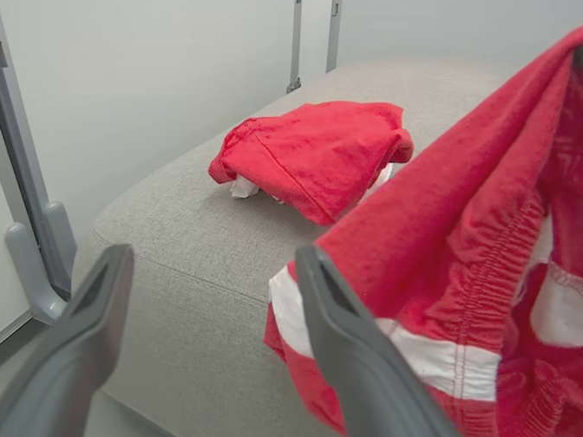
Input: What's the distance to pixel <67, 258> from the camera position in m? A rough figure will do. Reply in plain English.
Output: Seen from the camera, pixel <67, 258> lies at a depth of 0.72 m.
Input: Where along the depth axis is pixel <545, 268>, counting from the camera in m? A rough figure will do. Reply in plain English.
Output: The image puts pixel <545, 268> at a depth of 0.20 m.
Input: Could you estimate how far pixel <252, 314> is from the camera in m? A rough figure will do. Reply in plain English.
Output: Pixel <252, 314> sits 0.36 m from the camera.
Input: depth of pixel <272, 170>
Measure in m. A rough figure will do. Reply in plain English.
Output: By my estimate, pixel <272, 170> is 0.39 m from the camera.
